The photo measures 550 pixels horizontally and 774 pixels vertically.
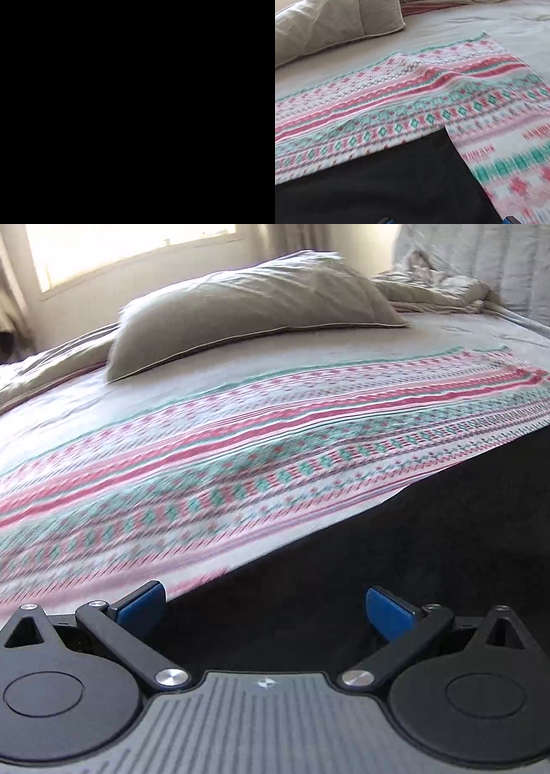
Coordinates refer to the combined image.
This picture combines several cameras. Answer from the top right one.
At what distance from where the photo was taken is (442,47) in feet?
1.44

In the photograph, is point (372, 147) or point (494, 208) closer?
point (494, 208)

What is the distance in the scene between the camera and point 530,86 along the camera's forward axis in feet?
0.92

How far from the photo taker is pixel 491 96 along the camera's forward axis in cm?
26.7

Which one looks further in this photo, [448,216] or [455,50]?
[455,50]

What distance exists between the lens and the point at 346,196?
0.20m

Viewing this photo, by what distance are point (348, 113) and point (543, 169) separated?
0.24 m

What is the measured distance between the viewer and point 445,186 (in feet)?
0.61

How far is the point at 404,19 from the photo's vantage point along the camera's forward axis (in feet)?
2.37

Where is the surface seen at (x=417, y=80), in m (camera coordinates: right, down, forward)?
(0.007, -0.044, 0.345)

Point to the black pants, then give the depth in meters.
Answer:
(354, 193), 0.201 meters

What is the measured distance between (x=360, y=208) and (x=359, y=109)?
0.503 feet

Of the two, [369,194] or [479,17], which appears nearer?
[369,194]

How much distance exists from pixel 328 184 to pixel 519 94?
22.7cm

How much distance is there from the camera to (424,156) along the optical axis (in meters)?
0.22

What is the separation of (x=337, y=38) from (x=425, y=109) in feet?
1.43

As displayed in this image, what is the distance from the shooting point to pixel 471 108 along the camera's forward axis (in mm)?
264

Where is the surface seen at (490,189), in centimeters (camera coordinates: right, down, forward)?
(5.7, 5.7, 17.3)
